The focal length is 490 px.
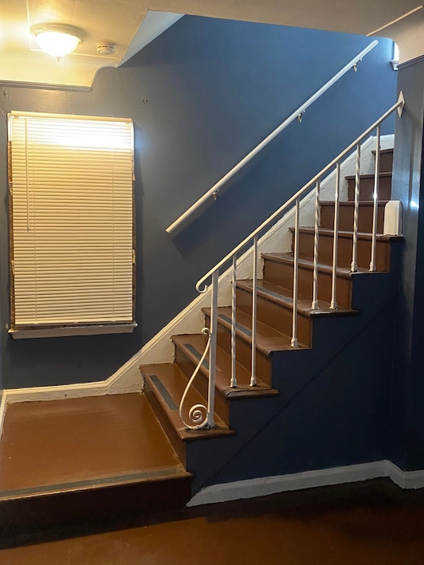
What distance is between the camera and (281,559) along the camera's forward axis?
210 cm

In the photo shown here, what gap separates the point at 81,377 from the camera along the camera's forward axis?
329 centimetres

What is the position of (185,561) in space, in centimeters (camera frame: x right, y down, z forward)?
(-11, 114, 207)

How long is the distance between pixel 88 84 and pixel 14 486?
230 cm

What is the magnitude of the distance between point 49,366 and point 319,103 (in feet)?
8.66

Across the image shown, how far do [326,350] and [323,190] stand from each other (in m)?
1.58

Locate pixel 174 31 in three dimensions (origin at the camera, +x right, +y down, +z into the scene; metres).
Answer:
(-0.25, -1.64, 3.17)

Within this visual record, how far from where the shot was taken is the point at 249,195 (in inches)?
138

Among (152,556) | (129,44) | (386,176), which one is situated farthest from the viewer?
(386,176)

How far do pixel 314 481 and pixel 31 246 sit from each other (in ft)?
6.91

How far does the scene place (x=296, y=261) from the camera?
2.52 metres

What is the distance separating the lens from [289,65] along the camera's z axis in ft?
11.4

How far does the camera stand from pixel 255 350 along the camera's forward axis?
2529mm

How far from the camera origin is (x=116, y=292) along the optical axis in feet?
10.6

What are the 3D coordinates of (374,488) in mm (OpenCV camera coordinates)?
(853, 1080, 2664)

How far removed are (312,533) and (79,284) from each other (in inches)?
75.2

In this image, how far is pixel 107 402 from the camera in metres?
3.21

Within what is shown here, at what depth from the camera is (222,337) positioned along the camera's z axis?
10.1 ft

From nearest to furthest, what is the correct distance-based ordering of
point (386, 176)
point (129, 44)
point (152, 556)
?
point (152, 556)
point (129, 44)
point (386, 176)

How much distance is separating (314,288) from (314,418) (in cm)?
68

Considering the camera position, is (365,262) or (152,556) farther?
(365,262)

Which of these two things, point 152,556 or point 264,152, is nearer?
point 152,556

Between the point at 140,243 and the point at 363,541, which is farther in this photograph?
the point at 140,243
